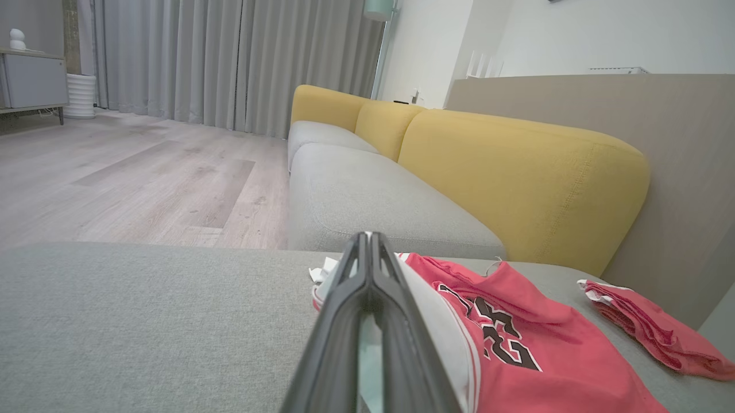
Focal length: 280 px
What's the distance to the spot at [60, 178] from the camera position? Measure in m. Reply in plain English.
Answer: Approximately 1.233 m.
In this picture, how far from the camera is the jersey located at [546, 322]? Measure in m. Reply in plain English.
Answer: The depth is 0.334 m.
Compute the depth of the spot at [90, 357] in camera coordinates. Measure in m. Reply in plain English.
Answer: The spot at [90, 357] sits about 0.207 m away.
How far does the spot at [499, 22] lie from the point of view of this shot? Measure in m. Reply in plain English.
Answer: Roughly 1.712 m.
